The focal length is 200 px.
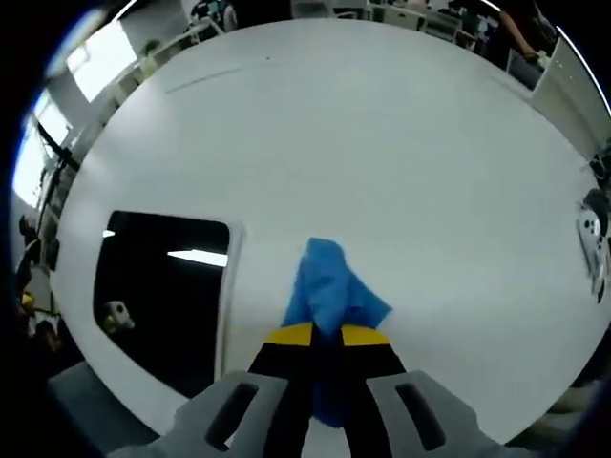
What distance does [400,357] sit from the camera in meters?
0.115

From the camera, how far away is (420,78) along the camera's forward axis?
0.237 m

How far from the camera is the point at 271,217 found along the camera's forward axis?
0.156 meters

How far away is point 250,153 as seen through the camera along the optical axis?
0.595 feet

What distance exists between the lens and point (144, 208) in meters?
0.169

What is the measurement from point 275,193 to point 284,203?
13 mm

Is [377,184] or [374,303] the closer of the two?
[374,303]

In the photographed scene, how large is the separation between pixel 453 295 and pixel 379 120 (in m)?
0.189

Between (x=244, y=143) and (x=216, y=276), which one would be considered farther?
(x=244, y=143)

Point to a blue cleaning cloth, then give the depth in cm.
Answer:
[329,286], 10.8 cm

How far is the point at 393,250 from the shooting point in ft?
0.466

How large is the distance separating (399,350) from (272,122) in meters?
0.246

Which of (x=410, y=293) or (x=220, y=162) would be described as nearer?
(x=410, y=293)

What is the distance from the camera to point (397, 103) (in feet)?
0.670

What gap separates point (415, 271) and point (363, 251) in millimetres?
44

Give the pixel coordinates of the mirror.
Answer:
[162, 296]

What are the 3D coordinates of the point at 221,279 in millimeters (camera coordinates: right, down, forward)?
(-71, 34, 135)

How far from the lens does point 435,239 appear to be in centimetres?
14.3

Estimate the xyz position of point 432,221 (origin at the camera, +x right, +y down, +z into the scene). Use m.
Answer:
(0.096, -0.009, 0.148)
